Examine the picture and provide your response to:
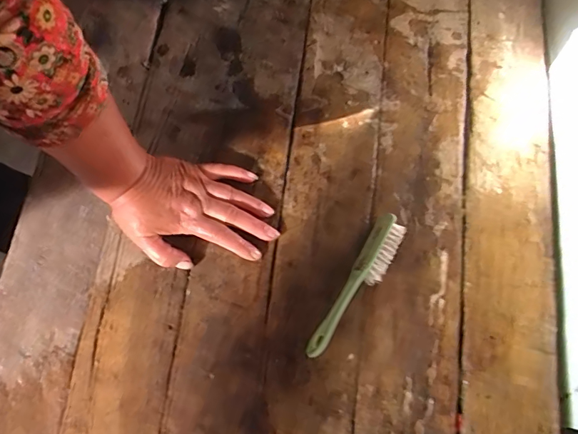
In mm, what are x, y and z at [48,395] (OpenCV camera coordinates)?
(-232, 171, 433)

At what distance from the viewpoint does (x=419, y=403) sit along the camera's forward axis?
0.429 meters

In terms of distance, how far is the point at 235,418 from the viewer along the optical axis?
423 mm

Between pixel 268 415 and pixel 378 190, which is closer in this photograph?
pixel 268 415

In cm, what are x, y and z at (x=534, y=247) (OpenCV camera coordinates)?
(25.3, 3.1, 46.3)

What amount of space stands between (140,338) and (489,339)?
1.125ft

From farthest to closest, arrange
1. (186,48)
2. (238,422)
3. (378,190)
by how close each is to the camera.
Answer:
(186,48)
(378,190)
(238,422)

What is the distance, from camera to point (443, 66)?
525mm

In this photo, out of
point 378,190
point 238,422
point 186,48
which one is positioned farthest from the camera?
point 186,48

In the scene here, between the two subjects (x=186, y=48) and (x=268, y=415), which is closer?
(x=268, y=415)

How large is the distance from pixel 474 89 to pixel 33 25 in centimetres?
44.1

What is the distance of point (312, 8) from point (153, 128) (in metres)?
0.247

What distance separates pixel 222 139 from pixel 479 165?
28.4 centimetres

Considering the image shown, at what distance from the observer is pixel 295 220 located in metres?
0.480

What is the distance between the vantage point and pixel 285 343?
0.442 metres

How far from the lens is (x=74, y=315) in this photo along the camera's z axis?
45.3cm

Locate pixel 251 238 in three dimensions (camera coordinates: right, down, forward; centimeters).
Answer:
(-3.9, 2.2, 46.5)

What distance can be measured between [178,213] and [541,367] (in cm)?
38.2

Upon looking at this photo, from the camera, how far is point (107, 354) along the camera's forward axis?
44.1 centimetres

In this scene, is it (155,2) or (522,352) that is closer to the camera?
(522,352)

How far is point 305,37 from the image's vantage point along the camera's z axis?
1.788ft

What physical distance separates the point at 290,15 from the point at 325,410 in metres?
0.456

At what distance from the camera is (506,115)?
505 mm
